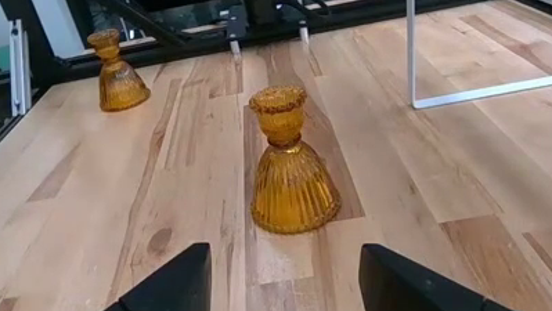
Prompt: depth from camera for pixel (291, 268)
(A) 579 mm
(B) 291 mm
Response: (B) 291 mm

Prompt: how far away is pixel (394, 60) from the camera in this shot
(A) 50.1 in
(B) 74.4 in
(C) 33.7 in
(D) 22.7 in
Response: (D) 22.7 in

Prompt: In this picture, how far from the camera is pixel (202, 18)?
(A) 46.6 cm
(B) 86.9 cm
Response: (B) 86.9 cm

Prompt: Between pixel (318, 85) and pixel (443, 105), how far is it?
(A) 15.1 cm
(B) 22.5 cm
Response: (A) 15.1 cm

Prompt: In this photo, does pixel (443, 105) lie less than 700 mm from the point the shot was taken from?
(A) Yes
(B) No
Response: (A) Yes

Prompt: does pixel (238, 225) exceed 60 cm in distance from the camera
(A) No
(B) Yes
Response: (A) No

